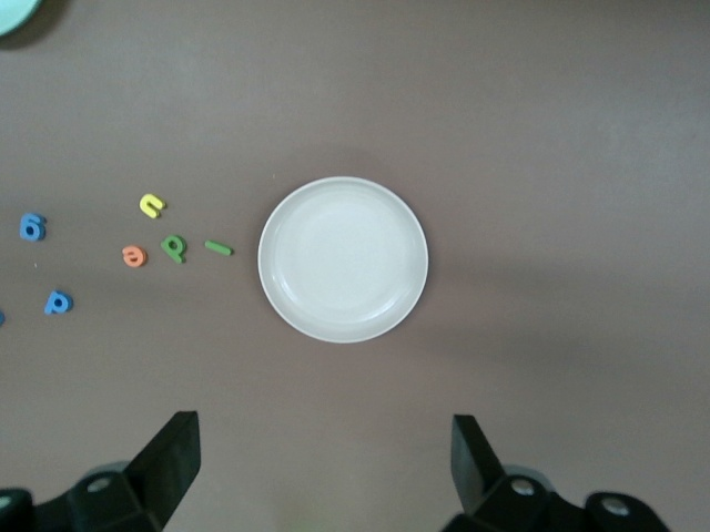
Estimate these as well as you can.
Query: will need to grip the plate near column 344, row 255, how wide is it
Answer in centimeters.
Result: 19.8 centimeters
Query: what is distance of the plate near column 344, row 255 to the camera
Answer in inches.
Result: 20.5 inches
